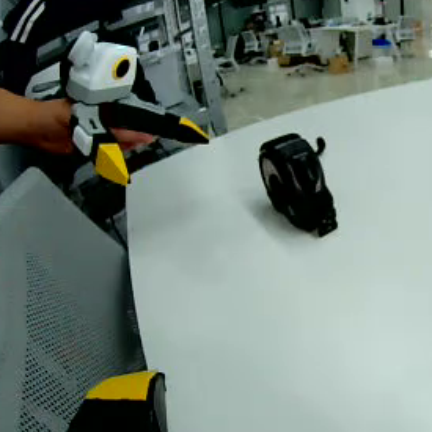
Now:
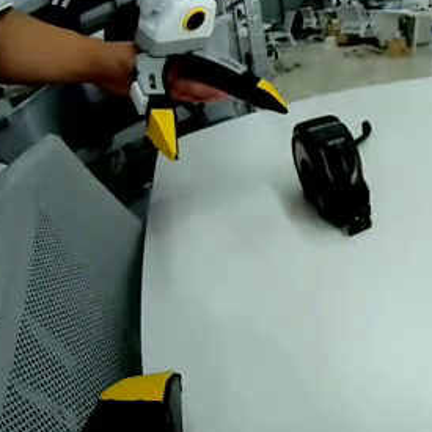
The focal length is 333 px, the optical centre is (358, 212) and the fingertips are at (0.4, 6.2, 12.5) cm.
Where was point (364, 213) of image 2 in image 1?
[330, 216]
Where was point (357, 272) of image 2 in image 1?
[330, 268]
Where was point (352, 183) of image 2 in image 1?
[317, 191]
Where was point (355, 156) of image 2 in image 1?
[318, 167]
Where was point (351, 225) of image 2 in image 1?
[319, 228]
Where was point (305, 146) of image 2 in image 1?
[274, 162]
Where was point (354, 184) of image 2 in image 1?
[318, 192]
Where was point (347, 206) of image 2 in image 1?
[315, 212]
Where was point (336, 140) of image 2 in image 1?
[301, 154]
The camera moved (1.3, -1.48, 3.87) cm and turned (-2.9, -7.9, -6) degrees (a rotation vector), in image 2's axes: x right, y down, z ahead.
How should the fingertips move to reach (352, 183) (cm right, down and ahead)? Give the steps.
Match in image 1: (317, 191)
Lens distortion: small
Corrected for the turn = (317, 191) rotated by (2.9, 7.9, 6) degrees = (366, 172)
Disparity in x = 366 - 352 = 14 px
Pixels from centre = 366 - 358 = 8 px
Depth = (focal length × move right - pixels from centre × move ahead) / disparity = (333 × 1.3 - 8 × 3.87) / 14 = (432.9 - 30.96) / 14 = 401.94 / 14 = 28.7 cm
Right of the camera = (x - centre x) × depth / focal length = (352 - 358) × 28.7 / 333 = -0.5 cm
Down from the camera = (y - centre y) × depth / focal length = (183 - 212) × 28.7 / 333 = -2.5 cm
From the fingertips = (right, down, depth) - fingertips = (-0.5, -2.5, 28.7) - (0.4, 6.2, 12.5) = (-0.9, -8.7, 16.2) cm
Is that point where the fingertips would close? no
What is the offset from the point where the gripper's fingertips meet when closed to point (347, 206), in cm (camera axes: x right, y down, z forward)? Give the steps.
Match in image 1: (315, 212)
Lens distortion: small
Corrected for the turn = (315, 212) rotated by (2.9, 7.9, 6) degrees = (362, 193)
Disparity in x = 362 - 347 = 15 px
Pixels from centre = 362 - 358 = 4 px
Depth = (focal length × move right - pixels from centre × move ahead) / disparity = (333 × 1.3 - 4 × 3.87) / 15 = (432.9 - 15.48) / 15 = 417.42 / 15 = 27.8 cm
Right of the camera = (x - centre x) × depth / focal length = (347 - 358) × 27.8 / 333 = -0.9 cm
Down from the camera = (y - centre y) × depth / focal length = (206 - 212) × 27.8 / 333 = -0.5 cm
From the fingertips = (right, down, depth) - fingertips = (-0.9, -0.5, 27.8) - (0.4, 6.2, 12.5) = (-1.3, -6.7, 15.3) cm
Is that point where the fingertips would close? no
